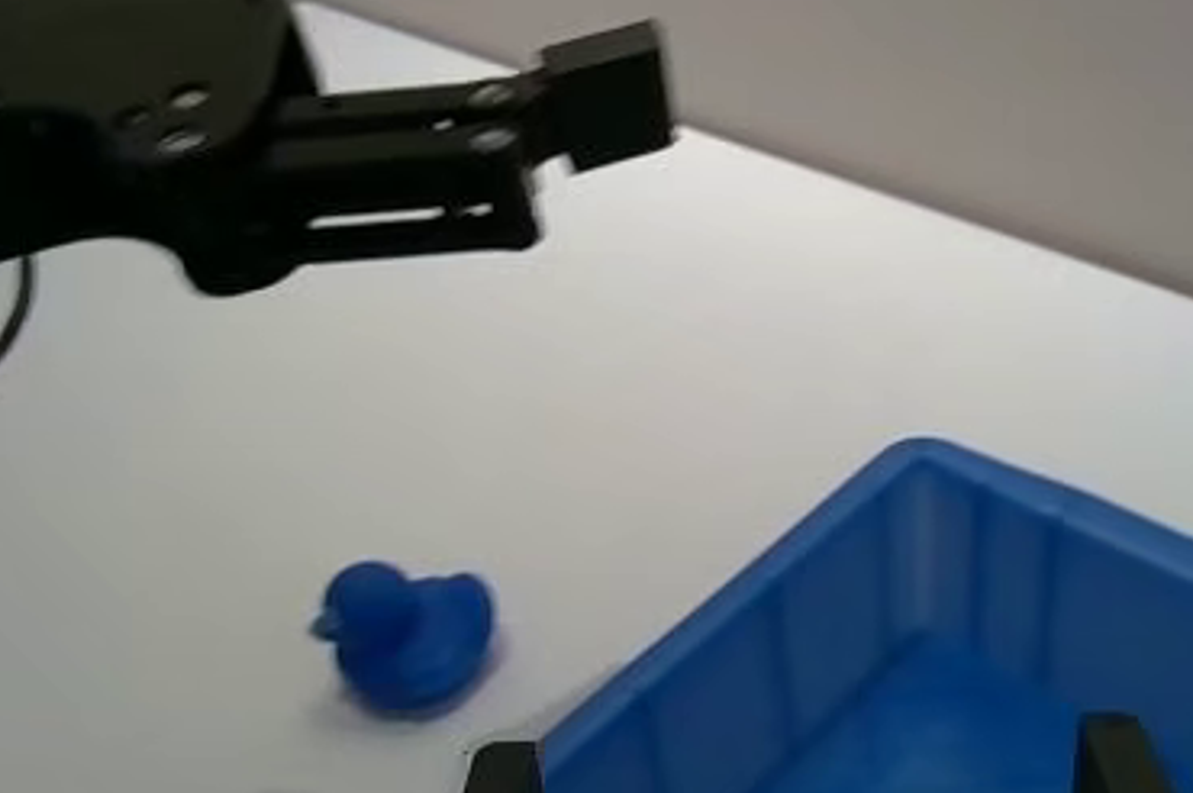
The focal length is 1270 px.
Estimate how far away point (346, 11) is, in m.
0.907
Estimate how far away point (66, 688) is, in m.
0.409
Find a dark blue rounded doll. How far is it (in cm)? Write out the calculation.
Position in the image: (407, 636)
Edge pixels: (312, 630), (491, 655)
Span in the image = √((491 - 312)² + (655 - 630)²) = 181 px
True span ≈ 5.3 cm
Distance = focal length · true span / span in the image = 1270 · 5.3 / 181 = 37.2 cm
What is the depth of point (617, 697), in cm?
29.7
